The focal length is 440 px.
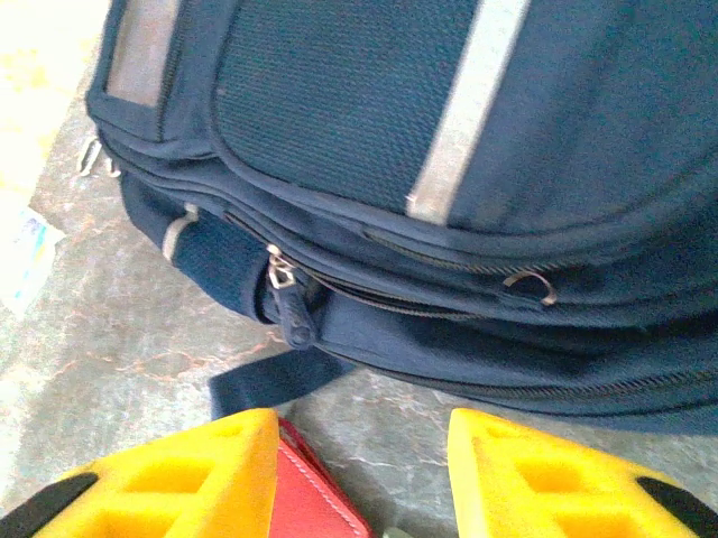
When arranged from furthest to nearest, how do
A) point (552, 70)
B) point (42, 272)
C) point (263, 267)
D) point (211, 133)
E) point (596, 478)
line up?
1. point (42, 272)
2. point (263, 267)
3. point (211, 133)
4. point (552, 70)
5. point (596, 478)

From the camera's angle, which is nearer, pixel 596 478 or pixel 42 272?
pixel 596 478

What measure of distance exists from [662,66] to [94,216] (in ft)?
1.44

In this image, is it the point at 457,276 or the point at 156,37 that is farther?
the point at 156,37

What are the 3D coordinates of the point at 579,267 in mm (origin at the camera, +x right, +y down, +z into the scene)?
(52, 0, 104)

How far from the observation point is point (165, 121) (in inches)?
7.71

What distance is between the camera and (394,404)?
191 mm

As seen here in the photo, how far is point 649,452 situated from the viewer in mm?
139

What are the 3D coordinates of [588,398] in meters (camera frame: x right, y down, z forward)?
(0.063, 0.037, 0.122)

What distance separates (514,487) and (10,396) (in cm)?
48.9

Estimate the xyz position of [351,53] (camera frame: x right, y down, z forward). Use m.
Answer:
(-0.003, -0.060, 0.124)

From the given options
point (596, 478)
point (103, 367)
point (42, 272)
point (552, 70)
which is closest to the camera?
point (596, 478)

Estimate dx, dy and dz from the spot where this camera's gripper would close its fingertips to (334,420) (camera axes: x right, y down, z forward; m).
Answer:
(-0.014, 0.038, 0.112)

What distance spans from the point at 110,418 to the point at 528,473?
1.042ft

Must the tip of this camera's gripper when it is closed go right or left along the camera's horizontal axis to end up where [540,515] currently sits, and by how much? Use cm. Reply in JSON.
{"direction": "right", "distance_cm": 2.2}

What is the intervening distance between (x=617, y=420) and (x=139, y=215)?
0.811 ft

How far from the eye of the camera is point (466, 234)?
0.10 meters

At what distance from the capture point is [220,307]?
0.27 m

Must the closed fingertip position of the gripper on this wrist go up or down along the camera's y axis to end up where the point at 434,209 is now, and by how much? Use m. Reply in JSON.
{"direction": "up", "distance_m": 0.049}

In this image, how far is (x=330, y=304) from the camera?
17.4 cm

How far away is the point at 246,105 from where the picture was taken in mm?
146

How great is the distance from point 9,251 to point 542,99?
1.868ft

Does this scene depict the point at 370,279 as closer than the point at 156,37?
Yes

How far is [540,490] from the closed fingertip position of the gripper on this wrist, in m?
0.04

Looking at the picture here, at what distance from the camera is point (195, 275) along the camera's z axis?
218mm

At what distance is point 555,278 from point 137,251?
0.33m

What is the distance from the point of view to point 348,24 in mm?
126
